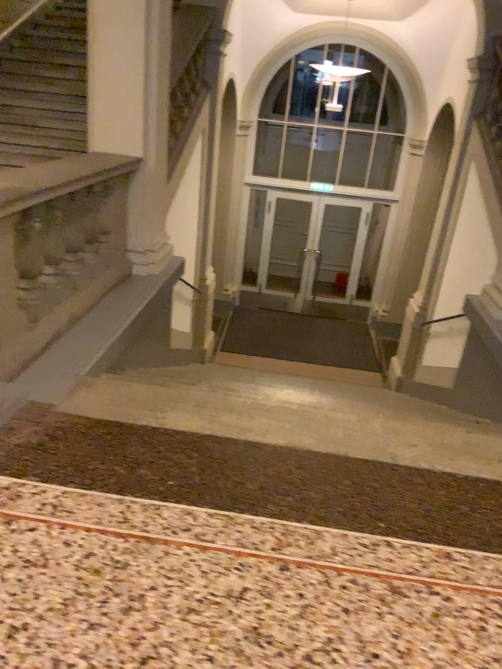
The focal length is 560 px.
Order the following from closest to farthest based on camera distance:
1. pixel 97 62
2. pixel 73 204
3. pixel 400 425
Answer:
pixel 400 425 < pixel 73 204 < pixel 97 62

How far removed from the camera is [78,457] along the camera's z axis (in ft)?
7.21

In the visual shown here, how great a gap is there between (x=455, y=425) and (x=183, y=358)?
2.43 m

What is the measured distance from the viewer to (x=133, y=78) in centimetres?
390

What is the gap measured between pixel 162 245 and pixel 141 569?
333cm

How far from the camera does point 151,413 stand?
2533 millimetres

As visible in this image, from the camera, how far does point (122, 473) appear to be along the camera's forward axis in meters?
2.14

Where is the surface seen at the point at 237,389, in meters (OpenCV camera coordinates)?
(-0.07, 0.34, 3.07)

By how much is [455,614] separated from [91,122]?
3.82m

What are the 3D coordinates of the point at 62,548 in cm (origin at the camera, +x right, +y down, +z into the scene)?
(-60, 71, 178)

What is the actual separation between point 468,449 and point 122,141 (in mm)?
3102

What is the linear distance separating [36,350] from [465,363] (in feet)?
10.9

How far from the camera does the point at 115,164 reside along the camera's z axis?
3.68m

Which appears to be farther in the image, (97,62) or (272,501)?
(97,62)

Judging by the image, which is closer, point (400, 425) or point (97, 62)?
point (400, 425)

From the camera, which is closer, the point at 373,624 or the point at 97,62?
the point at 373,624

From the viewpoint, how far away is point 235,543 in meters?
1.88

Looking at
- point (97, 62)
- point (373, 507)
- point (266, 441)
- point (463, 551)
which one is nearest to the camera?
point (463, 551)

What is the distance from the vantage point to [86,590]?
5.40 feet

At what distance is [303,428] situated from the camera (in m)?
2.56

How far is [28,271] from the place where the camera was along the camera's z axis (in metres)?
2.85

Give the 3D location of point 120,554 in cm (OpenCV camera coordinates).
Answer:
(-42, 73, 178)

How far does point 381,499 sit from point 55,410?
1.44 metres
